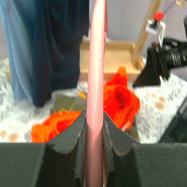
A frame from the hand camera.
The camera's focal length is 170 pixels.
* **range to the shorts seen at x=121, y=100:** 522 millimetres
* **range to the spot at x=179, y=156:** 31 millimetres
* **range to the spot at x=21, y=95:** 570 millimetres
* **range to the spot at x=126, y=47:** 866 millimetres
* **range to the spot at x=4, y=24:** 403 millimetres
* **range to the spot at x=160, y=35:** 405 millimetres
